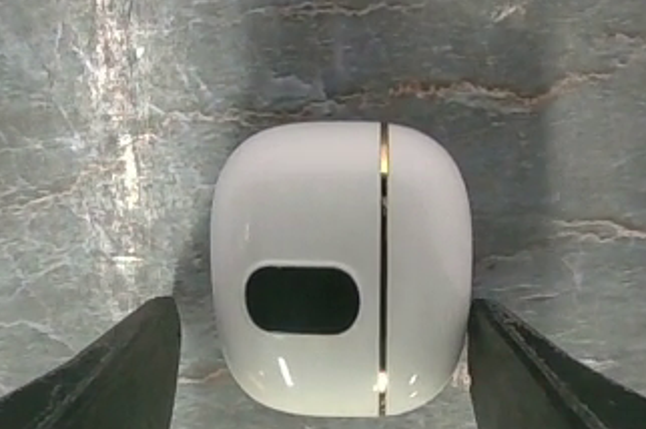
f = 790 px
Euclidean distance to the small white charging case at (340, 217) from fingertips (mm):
30
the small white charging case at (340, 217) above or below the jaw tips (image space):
above
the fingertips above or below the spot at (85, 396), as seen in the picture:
above
